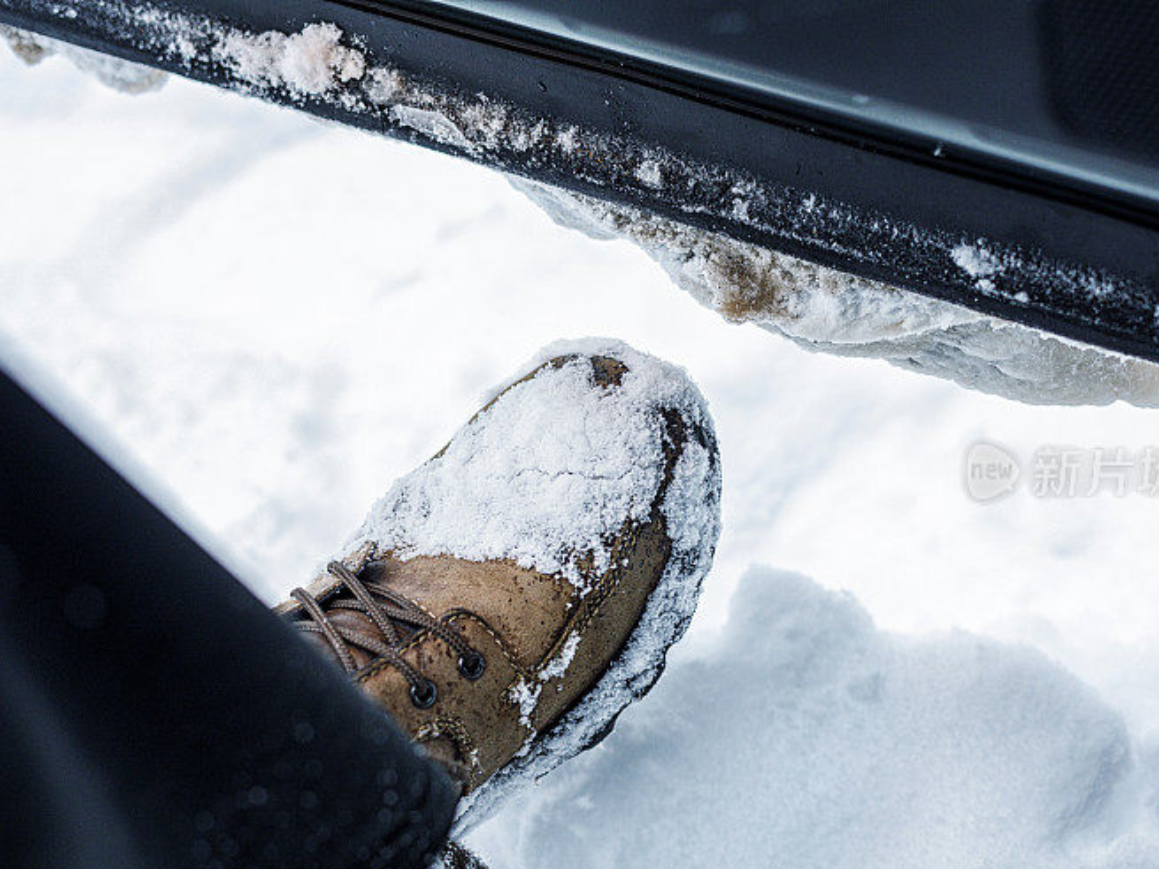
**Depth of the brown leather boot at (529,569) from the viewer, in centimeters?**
51.6 cm

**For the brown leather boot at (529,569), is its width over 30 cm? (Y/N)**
N

